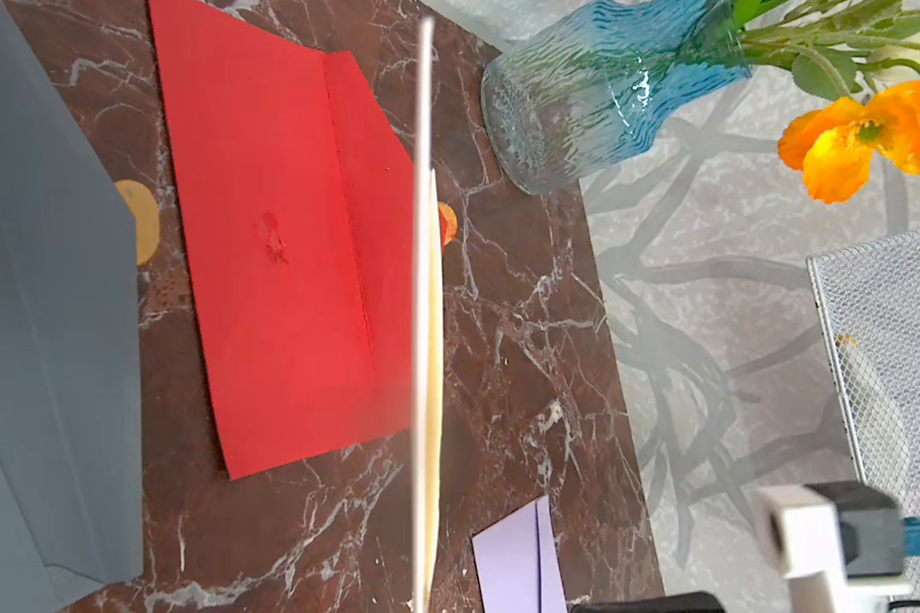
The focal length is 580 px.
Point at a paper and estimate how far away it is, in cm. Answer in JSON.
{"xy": [290, 157], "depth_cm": 31.8}
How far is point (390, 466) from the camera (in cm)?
34.0
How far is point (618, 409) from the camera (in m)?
0.64
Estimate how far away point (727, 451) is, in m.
0.68
